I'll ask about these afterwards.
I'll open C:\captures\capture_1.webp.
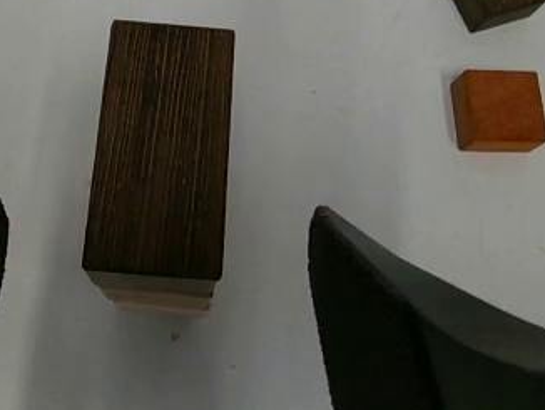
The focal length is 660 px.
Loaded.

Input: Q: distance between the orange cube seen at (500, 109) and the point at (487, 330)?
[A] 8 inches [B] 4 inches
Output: A
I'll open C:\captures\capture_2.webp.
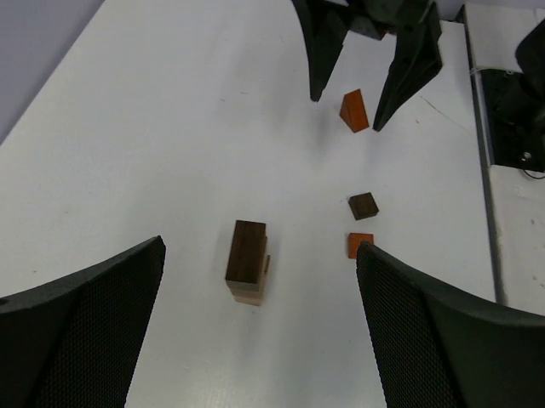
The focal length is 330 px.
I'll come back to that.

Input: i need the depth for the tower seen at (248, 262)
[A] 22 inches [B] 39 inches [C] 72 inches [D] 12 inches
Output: D
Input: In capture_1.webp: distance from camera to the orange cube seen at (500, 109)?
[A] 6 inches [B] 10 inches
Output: B
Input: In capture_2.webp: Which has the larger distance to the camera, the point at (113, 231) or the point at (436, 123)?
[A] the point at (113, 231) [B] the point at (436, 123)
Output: B
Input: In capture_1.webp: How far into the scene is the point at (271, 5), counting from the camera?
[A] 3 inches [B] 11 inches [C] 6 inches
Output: B
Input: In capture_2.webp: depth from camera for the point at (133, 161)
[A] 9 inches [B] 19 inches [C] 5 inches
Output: B
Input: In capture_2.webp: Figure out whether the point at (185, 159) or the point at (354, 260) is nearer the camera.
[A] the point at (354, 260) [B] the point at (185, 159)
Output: A
